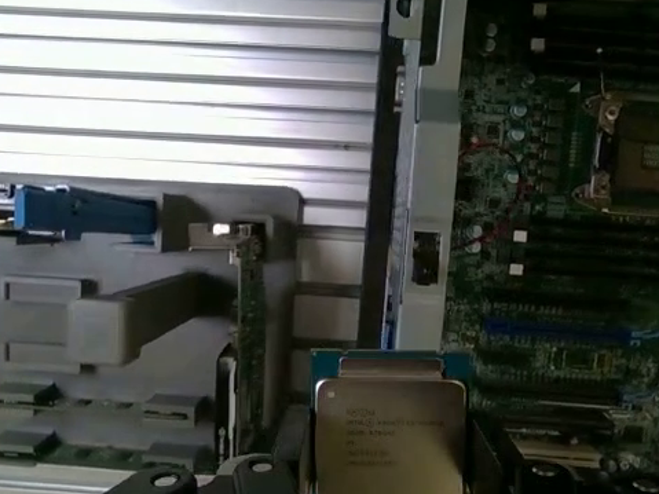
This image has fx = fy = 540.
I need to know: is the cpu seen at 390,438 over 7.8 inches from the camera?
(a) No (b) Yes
(a)
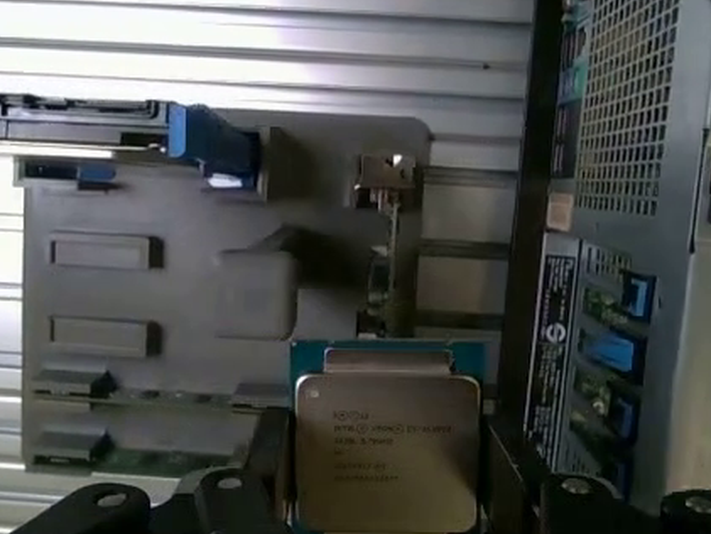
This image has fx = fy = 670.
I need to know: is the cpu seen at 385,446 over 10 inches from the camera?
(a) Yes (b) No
(b)
